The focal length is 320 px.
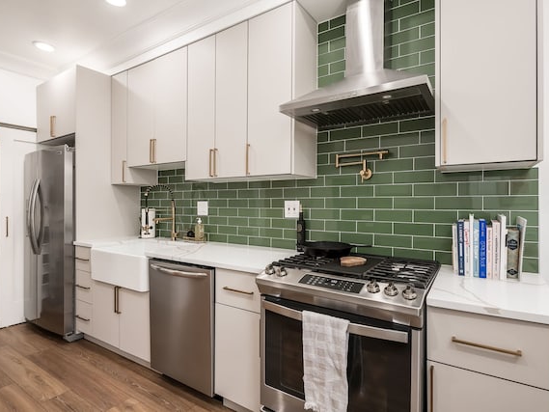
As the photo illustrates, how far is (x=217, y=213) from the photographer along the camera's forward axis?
9.08 feet

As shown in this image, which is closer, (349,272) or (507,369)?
(507,369)

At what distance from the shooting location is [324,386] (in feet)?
4.49

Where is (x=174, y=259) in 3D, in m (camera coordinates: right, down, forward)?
(-0.65, 0.34, 2.06)

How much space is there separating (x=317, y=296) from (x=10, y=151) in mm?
3459

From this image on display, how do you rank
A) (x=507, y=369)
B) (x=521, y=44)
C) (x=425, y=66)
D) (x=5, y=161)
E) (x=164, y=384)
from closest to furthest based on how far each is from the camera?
1. (x=507, y=369)
2. (x=521, y=44)
3. (x=425, y=66)
4. (x=164, y=384)
5. (x=5, y=161)

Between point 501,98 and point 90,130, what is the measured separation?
312 cm

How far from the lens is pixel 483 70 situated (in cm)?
141

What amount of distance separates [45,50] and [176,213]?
2.08 m

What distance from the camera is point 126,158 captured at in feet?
9.76

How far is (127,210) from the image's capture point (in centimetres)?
327

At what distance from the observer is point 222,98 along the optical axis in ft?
7.54

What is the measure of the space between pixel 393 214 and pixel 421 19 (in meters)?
1.15

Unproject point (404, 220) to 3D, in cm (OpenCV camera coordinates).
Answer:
(79, 9, 190)

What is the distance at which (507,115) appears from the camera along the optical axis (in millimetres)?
1366

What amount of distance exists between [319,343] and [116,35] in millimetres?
3054

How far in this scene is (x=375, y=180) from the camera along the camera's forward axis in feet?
6.53

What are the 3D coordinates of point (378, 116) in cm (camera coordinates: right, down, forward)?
(63, -54, 191)

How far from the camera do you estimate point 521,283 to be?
142 cm

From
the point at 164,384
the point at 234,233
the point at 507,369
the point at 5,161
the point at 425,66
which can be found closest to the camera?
the point at 507,369

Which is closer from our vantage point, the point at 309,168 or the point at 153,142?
the point at 309,168

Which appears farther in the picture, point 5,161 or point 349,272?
point 5,161

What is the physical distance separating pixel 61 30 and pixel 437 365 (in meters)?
3.64
